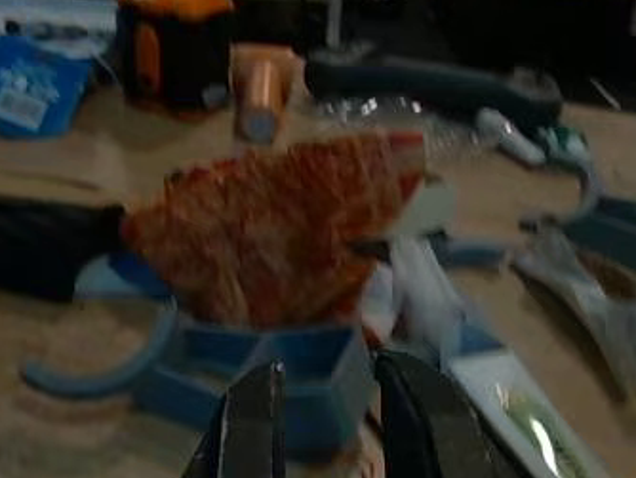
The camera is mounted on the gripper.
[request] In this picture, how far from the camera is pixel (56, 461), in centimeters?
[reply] Roughly 28.3 cm from the viewpoint.
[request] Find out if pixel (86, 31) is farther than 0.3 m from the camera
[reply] Yep
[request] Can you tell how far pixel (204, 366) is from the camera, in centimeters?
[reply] Its depth is about 33.0 cm.
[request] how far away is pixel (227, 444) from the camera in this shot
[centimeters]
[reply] Roughly 8.4 cm from the viewpoint.
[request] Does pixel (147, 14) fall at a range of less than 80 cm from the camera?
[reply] Yep
